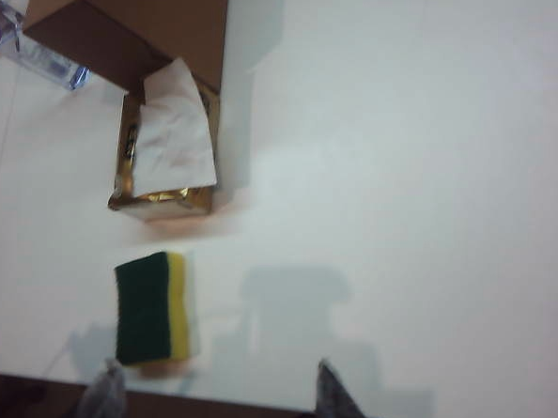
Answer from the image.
To reach the sponge at pixel (152, 306), the hand has to go left.
Measured along the approach axis, the fingertips are short of the sponge at pixel (152, 306) by two hundred thirty-four millimetres.
